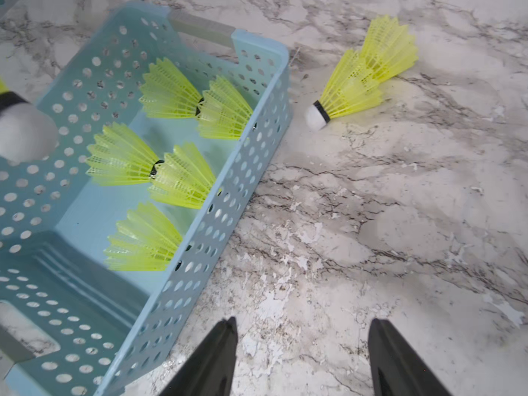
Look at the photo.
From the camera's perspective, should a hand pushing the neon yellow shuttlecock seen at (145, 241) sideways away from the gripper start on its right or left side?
right
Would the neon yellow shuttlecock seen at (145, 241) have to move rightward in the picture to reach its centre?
yes
